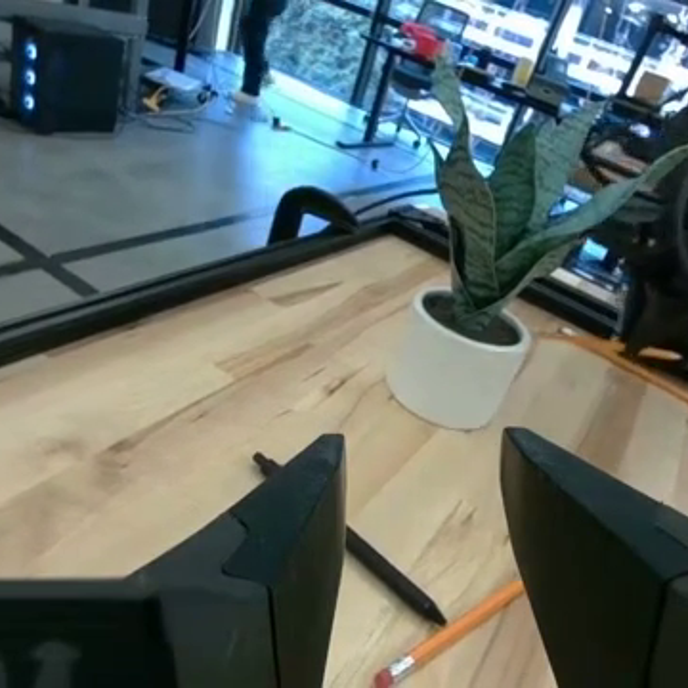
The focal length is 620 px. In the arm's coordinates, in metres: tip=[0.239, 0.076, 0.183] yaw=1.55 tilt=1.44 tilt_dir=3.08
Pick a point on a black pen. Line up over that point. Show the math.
Black pen: pixel (381, 566)
Spot straight below the gripper: below the image
Gap right in the image: about 0.061 m
Gap up in the image: about 0.153 m
Image right, in the arm's axes = (cos(yaw), sin(yaw)) = (cos(1.55), sin(1.55)) = (0.021, 1.000)
Image up, in the arm's axes = (-sin(yaw), cos(yaw)) = (-1.000, 0.021)
Move = gap right * image right + gap up * image up = 0.061 * (0.021, 1.000) + 0.153 * (-1.000, 0.021) = (-0.152, 0.064) m
Goal = tip + move = (0.239, 0.076) + (-0.152, 0.064) = (0.087, 0.140) m
Length of the move = sqrt((-0.152)^2 + 0.064^2) = 0.165 m
Already lined up (within 0.02 m)? 0.165 >= 0.02, so no
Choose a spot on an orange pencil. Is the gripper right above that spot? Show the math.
Orange pencil: pixel (457, 629)
Spot straight below the gripper: below the image
Gap right in the image: about 0.103 m
Gap up in the image: about 0.126 m
Image right, in the arm's axes = (cos(yaw), sin(yaw)) = (cos(1.55), sin(1.55)) = (0.021, 1.000)
Image up, in the arm's axes = (-sin(yaw), cos(yaw)) = (-1.000, 0.021)
Move = gap right * image right + gap up * image up = 0.103 * (0.021, 1.000) + 0.126 * (-1.000, 0.021) = (-0.124, 0.106) m
Goal = tip + move = (0.239, 0.076) + (-0.124, 0.106) = (0.115, 0.182) m
Length of the move = sqrt((-0.124)^2 + 0.106^2) = 0.163 m
Lined up (within 0.02 m)? 0.163 >= 0.02, so no
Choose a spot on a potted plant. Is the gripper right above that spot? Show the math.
Potted plant: pixel (453, 371)
Spot straight below the gripper: below the image
Gap right in the image: about 0.103 m
Gap up in the image: about 0.305 m
Image right, in the arm's axes = (cos(yaw), sin(yaw)) = (cos(1.55), sin(1.55)) = (0.021, 1.000)
Image up, in the arm's axes = (-sin(yaw), cos(yaw)) = (-1.000, 0.021)
Move = gap right * image right + gap up * image up = 0.103 * (0.021, 1.000) + 0.305 * (-1.000, 0.021) = (-0.303, 0.109) m
Goal = tip + move = (0.239, 0.076) + (-0.303, 0.109) = (-0.064, 0.185) m
Length of the move = sqrt((-0.303)^2 + 0.109^2) = 0.322 m
Lined up (within 0.02 m)? 0.322 >= 0.02, so no
